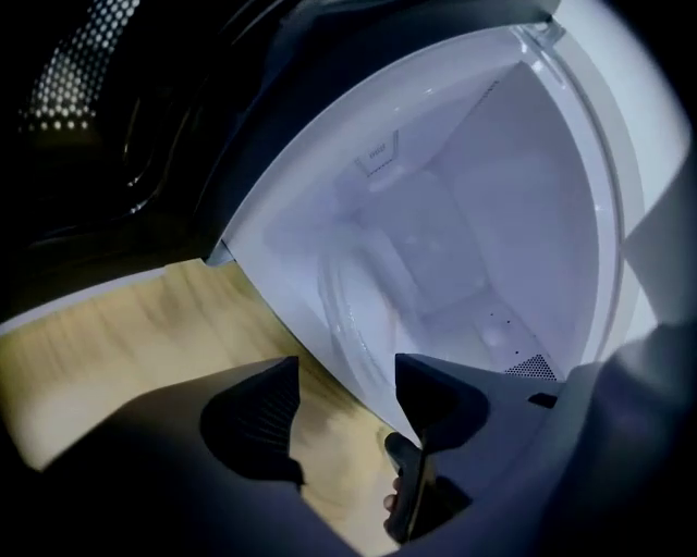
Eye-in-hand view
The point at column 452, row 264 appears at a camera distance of 31.5 centimetres.
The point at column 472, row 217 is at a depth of 24.7 centimetres.
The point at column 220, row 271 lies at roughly 10.7 centimetres from the camera.
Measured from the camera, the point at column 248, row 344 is 10.6 centimetres away.
